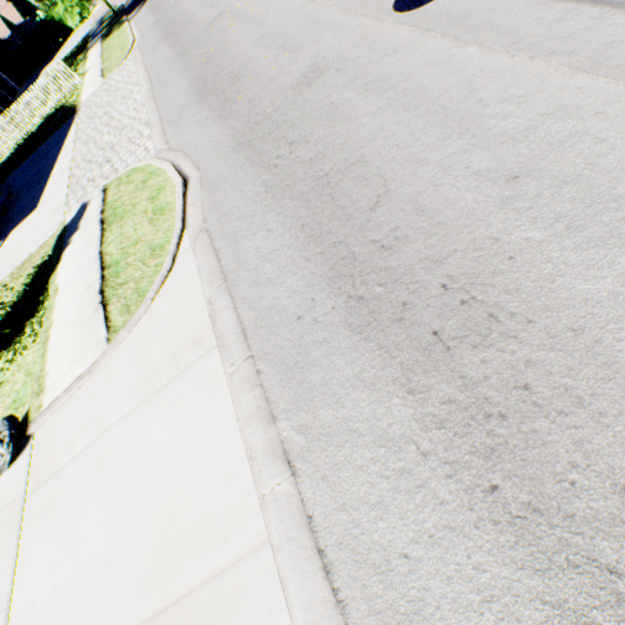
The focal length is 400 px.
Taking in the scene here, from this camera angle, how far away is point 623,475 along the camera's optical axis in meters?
2.34

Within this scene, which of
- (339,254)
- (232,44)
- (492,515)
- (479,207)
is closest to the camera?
(492,515)

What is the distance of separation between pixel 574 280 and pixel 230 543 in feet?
11.1

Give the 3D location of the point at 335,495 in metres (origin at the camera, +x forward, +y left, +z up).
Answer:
(3.11, -0.17, -1.38)

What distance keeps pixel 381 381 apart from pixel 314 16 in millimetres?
8238

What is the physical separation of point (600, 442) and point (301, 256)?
3.18 metres

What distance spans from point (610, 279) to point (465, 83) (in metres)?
3.06

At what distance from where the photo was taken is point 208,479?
3761 mm

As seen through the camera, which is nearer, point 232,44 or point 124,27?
point 232,44

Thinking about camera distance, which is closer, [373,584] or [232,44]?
[373,584]

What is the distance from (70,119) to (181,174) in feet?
42.7

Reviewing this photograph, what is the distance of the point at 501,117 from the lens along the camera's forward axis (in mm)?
4068

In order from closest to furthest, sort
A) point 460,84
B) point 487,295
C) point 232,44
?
point 487,295 < point 460,84 < point 232,44

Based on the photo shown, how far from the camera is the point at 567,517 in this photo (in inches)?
93.7

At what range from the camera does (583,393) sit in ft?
8.56

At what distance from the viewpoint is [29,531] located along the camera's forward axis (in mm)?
4758

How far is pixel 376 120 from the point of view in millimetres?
5145

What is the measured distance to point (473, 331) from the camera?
3.16 metres

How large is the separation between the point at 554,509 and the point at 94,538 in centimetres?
415

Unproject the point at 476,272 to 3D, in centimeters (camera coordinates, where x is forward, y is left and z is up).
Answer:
(338, -139, 35)

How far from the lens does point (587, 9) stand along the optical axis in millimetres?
4186

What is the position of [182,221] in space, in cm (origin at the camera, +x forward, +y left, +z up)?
(642, 214, 152)
